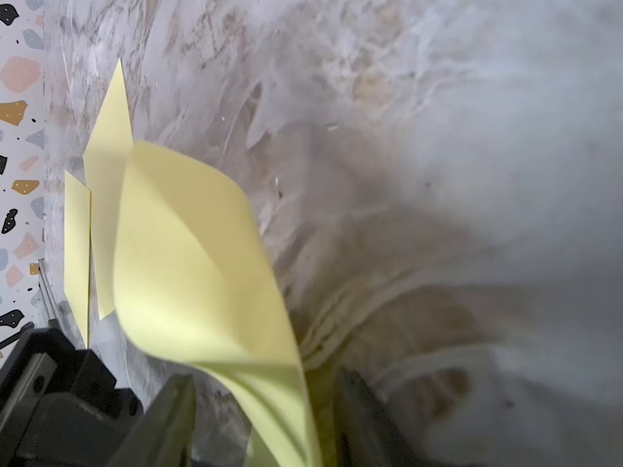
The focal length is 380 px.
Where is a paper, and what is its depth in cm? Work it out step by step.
Position in the image: (77, 195)
Edge pixels: (76, 320), (77, 179)
Size in the image = sqrt((77 - 76)**2 + (320 - 179)**2) = 141 px
Physical size ~ 14.3 cm
Distance from the camera = focal length * physical size / size in the image = 380 * 14.3 / 141 = 38.5 cm
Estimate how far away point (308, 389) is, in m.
0.110
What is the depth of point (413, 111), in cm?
8.2
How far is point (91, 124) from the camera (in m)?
0.336
